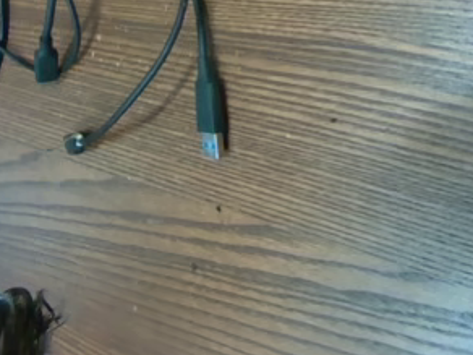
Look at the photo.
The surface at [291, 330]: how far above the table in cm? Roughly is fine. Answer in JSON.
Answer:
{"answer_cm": 0}
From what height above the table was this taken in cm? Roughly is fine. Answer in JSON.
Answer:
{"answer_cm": 20}
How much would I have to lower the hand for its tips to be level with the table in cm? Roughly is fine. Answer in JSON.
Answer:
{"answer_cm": 13}
